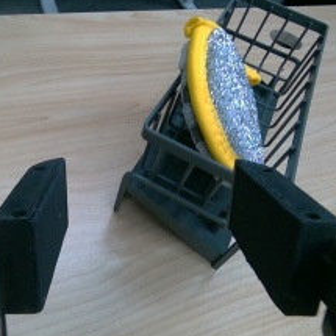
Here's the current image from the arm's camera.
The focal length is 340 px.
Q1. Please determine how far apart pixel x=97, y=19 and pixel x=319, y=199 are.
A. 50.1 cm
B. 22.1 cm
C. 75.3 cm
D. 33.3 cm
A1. D. 33.3 cm

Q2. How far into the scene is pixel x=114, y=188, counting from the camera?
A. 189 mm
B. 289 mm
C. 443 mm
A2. B. 289 mm

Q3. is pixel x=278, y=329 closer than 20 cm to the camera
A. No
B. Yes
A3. A. No

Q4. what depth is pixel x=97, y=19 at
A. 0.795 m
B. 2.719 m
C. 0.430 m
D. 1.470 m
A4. C. 0.430 m

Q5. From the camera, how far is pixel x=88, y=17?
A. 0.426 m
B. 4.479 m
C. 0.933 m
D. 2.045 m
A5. A. 0.426 m

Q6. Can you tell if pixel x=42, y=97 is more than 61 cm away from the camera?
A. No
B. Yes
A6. A. No

